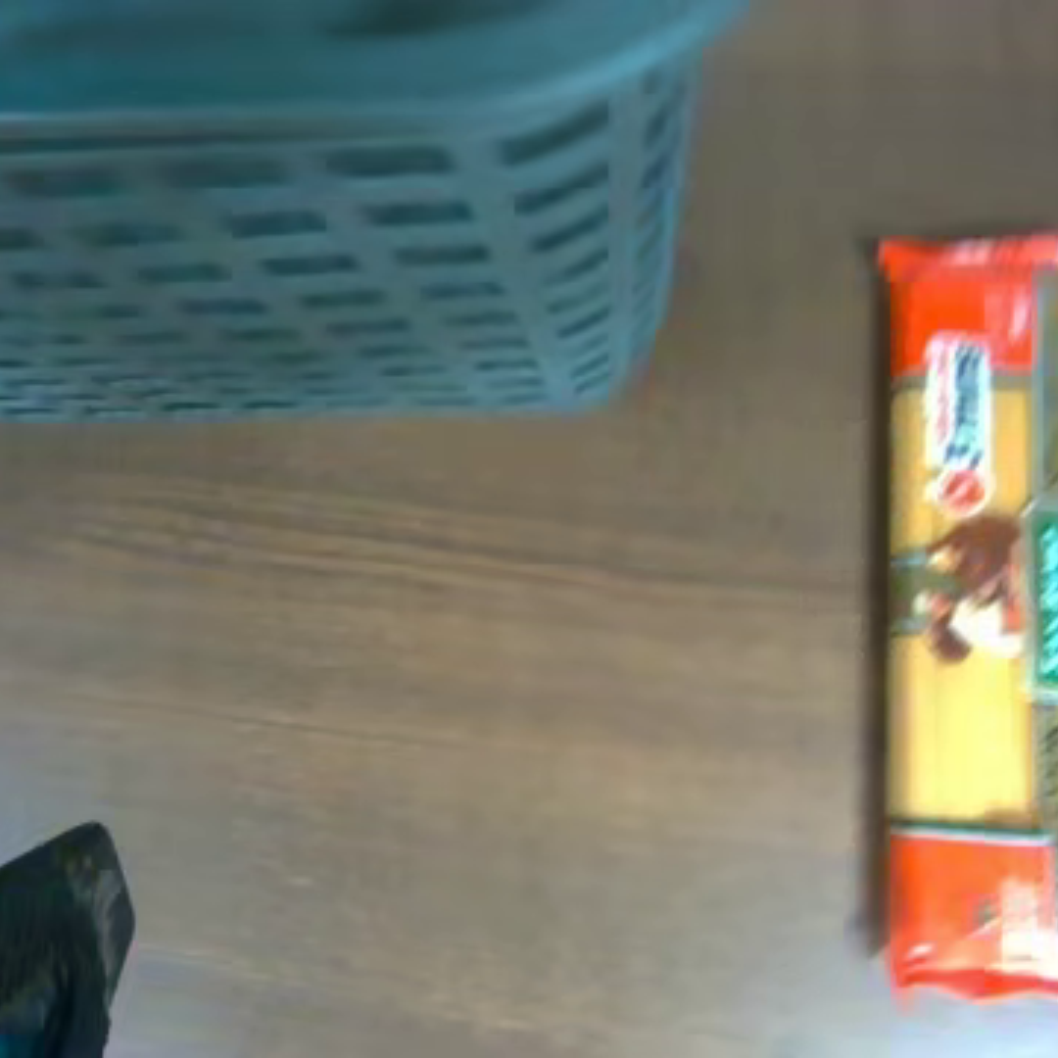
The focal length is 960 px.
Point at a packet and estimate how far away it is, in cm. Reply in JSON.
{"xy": [997, 298], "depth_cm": 40.0}
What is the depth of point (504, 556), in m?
0.429
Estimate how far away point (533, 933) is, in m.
0.391
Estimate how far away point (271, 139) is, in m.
0.198
